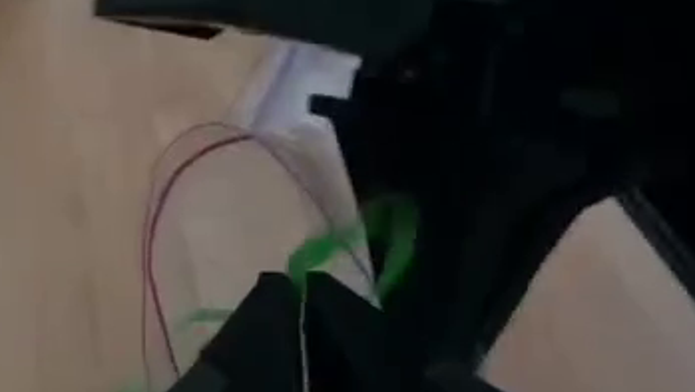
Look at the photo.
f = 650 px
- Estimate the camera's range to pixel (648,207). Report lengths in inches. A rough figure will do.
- ~15 in
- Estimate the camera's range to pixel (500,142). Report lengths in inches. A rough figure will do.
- ~5 in
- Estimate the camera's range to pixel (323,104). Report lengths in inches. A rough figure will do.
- ~6 in
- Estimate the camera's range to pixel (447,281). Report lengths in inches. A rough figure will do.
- ~6 in
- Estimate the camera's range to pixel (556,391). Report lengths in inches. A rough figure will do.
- ~12 in
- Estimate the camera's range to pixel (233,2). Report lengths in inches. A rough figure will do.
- ~3 in
